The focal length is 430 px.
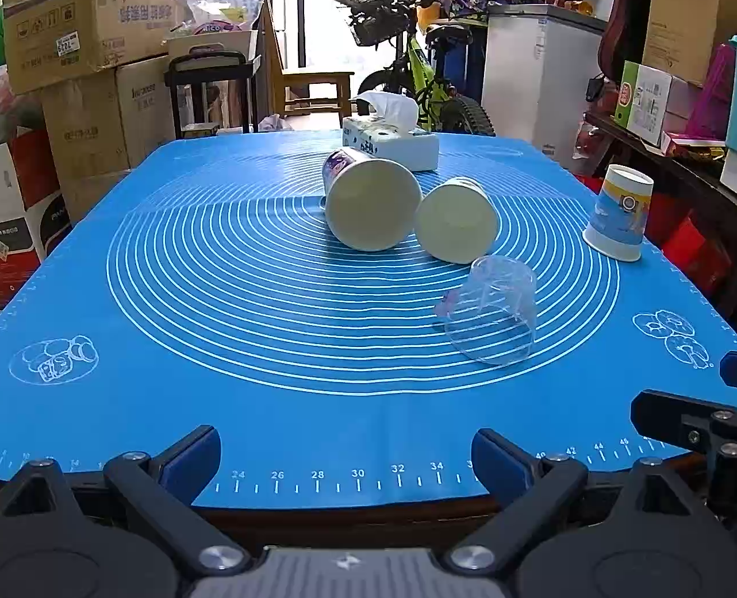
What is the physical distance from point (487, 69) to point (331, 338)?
199.8cm

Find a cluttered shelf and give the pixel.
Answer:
[722,145]

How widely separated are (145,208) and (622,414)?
0.504 meters

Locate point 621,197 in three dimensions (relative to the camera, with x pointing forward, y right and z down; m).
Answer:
(0.361, 0.248, -0.103)

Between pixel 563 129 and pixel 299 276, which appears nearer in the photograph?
pixel 299 276

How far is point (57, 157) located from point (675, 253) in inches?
59.44

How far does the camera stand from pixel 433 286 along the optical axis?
1.078 feet

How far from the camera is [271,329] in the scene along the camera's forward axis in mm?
280

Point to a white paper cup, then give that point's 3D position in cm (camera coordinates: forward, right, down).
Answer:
[457,225], at (34.2, 7.3, -6.0)

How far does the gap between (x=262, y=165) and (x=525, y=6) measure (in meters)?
1.431

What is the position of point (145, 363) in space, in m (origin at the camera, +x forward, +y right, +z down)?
(0.248, -0.143, 0.040)

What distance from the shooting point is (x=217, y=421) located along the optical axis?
215 mm

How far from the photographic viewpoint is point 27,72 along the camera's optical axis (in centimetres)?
59.7

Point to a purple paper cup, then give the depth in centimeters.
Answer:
(371, 202), 34.5 centimeters

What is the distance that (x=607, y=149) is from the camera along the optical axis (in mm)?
1150

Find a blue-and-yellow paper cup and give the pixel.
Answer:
[620, 219]

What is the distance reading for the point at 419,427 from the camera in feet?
0.718

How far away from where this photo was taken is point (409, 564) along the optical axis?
0.056m

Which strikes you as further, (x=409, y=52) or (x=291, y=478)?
(x=409, y=52)

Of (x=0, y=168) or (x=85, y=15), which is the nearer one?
(x=85, y=15)

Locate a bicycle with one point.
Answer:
(417, 81)

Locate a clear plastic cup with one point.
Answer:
(498, 317)

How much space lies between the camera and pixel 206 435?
0.124 m
